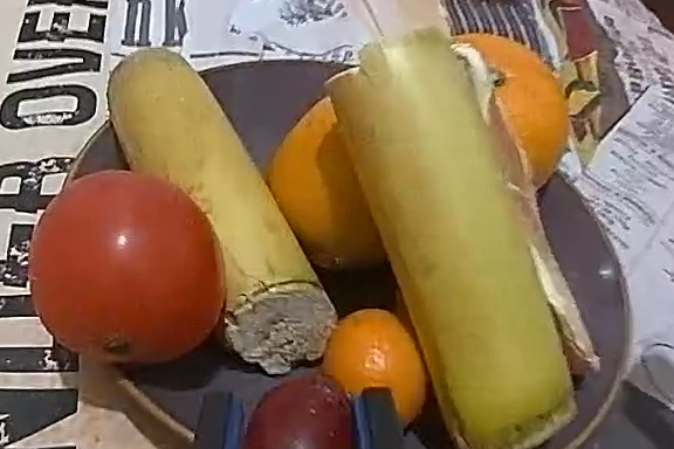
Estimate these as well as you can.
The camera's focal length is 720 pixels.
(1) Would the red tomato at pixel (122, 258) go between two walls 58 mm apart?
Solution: yep
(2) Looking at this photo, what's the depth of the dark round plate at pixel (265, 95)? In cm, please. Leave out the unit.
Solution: 28.4
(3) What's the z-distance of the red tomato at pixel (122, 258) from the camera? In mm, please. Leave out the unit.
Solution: 158
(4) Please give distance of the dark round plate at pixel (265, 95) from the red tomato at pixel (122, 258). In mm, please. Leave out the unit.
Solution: 142
